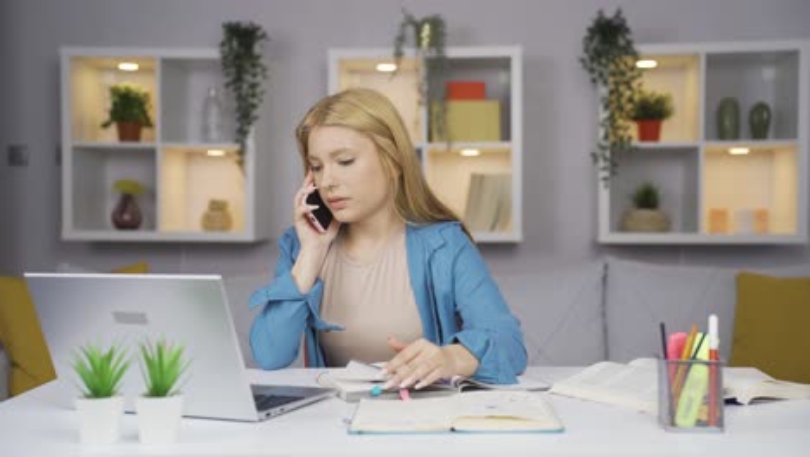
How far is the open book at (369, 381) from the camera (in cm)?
162.5
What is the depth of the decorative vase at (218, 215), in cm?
389.5
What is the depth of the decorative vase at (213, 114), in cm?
394.1
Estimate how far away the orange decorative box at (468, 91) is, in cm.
382.4
